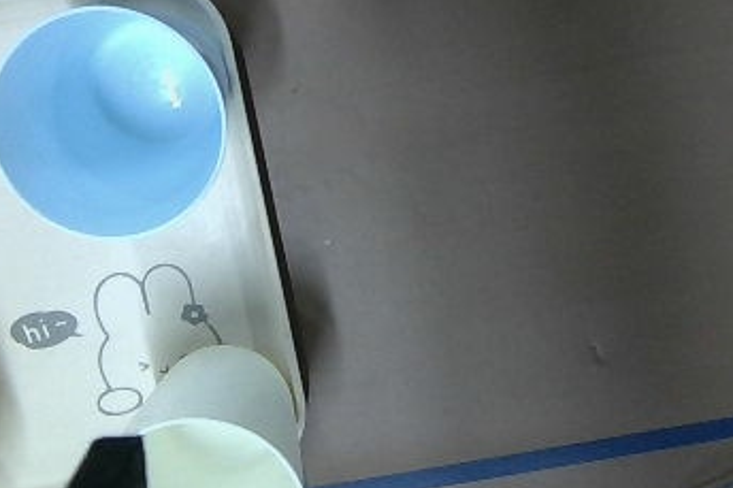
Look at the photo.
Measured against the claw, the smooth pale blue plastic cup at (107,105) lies left.
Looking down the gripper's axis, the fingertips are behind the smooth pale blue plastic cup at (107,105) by 24 centimeters.
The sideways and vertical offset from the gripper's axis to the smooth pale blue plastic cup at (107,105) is 12 centimeters to the left and 3 centimeters up.
